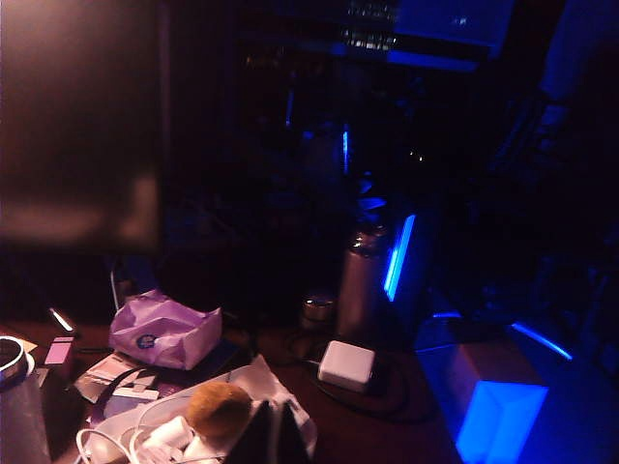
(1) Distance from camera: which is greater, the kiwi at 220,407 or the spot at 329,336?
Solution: The spot at 329,336.
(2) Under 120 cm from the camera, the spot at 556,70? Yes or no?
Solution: No.
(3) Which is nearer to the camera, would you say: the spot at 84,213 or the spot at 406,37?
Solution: The spot at 84,213.
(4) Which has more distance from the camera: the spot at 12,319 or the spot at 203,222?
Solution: The spot at 203,222.
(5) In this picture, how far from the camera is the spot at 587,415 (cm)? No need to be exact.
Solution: 174 cm.
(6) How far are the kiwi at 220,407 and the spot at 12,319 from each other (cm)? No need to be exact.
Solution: 48 cm.
